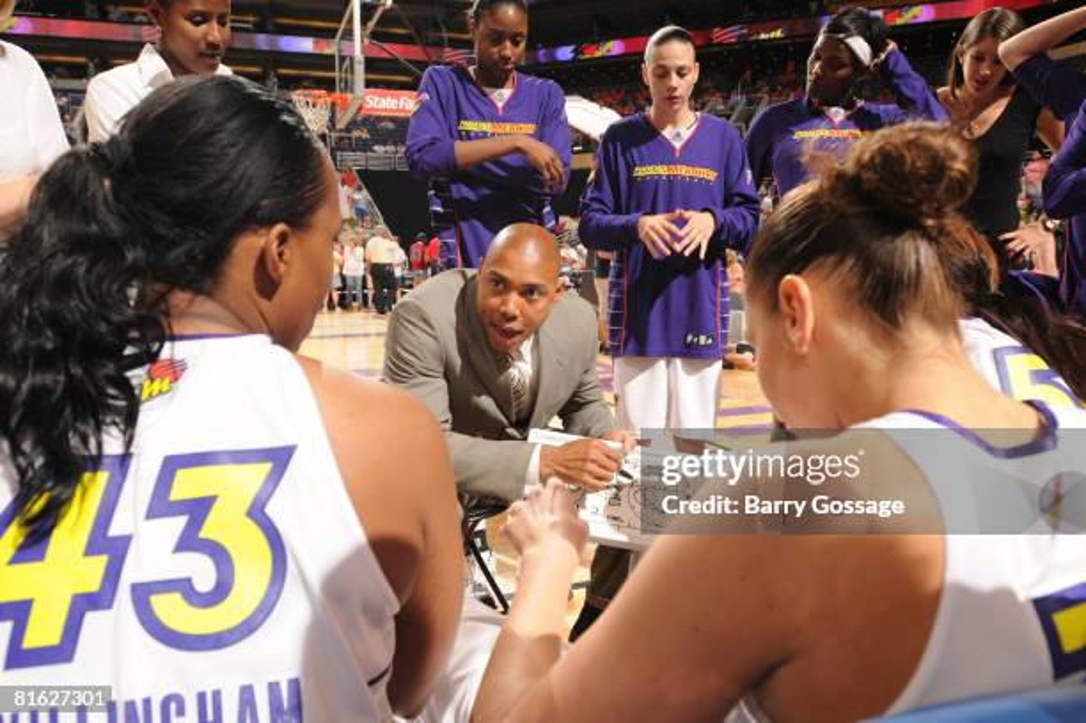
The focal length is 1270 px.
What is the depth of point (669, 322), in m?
3.788
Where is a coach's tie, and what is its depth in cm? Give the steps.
Pixel: (517, 382)
Edge pixels: (515, 352), (520, 420)
Size in the image = sqrt((520 - 515)^2 + (420 - 352)^2) = 68 px
Physical size ≈ 16.6 cm
Depth = focal length * physical size / size in the image = 1270 * 16.6 / 68 = 310.0 cm
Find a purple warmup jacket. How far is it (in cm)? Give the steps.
Pixel: (675, 279)
Edge pixels: (664, 356), (700, 114)
Size in the image = sqrt((700 - 664)^2 + (356 - 114)^2) = 245 px
Physical size ≈ 72.9 cm
Depth = focal length * physical size / size in the image = 1270 * 72.9 / 245 = 377.9 cm
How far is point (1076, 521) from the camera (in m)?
1.747
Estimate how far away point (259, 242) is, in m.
1.879
